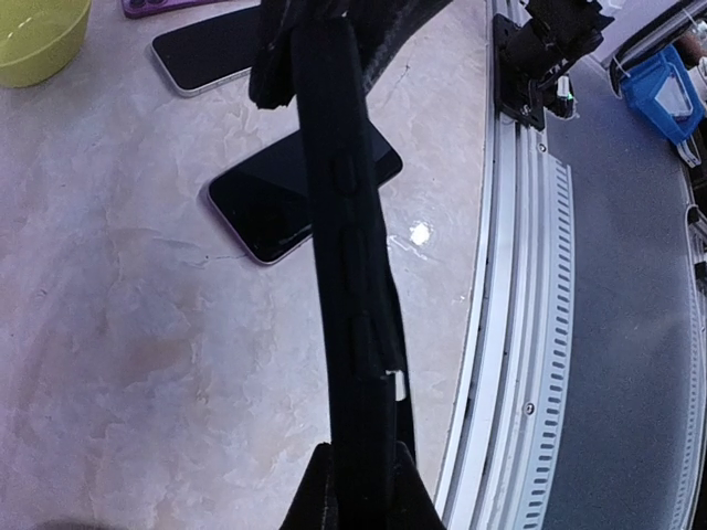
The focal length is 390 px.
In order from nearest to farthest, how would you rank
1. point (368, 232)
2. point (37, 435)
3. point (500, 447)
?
point (368, 232), point (37, 435), point (500, 447)

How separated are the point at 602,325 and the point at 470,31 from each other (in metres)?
0.38

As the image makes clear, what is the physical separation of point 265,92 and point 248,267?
0.18 meters

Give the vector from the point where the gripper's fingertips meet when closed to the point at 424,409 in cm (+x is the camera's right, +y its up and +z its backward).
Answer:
(4.9, -5.3, -17.2)

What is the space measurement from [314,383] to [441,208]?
0.573 ft

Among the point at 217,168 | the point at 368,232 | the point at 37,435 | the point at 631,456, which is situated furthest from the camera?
the point at 631,456

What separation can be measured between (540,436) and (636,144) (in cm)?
51.9

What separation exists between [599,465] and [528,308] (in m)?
0.20

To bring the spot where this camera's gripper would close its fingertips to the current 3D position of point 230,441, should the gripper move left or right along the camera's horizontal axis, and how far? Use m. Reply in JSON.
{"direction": "left", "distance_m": 0.078}

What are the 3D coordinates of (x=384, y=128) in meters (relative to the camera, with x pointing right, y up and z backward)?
(0.026, 0.116, -0.318)

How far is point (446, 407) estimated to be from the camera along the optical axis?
0.27 metres

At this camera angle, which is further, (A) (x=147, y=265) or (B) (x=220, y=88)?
(B) (x=220, y=88)

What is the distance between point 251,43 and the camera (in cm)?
28.6

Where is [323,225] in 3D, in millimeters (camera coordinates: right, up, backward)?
(-5, 6, -61)

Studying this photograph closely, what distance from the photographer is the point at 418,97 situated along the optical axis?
0.34 m

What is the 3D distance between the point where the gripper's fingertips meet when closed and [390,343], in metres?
0.05

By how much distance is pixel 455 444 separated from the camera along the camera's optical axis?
26.7 centimetres

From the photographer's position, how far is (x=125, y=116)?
240 millimetres

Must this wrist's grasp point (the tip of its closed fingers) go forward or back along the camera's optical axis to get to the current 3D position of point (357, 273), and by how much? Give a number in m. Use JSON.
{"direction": "back", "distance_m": 0.035}

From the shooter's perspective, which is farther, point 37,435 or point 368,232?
point 37,435

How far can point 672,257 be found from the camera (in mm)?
470

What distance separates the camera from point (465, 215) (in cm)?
32.5

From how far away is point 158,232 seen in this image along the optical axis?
231mm

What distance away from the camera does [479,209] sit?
1.095 feet

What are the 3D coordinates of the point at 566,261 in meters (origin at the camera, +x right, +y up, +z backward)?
(0.215, 0.004, -0.358)

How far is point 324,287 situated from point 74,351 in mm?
219
